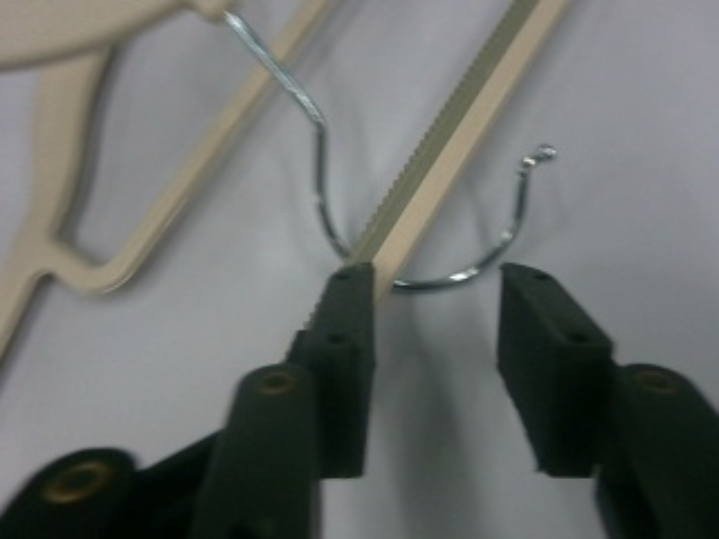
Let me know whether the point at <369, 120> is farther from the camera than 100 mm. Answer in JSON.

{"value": true}

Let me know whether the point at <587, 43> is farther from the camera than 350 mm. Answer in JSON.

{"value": false}

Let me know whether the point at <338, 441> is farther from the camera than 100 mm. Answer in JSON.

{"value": false}

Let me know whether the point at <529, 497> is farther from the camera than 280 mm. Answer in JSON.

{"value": false}

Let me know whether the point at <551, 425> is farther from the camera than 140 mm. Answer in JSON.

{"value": false}

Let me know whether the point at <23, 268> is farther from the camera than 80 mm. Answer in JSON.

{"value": true}

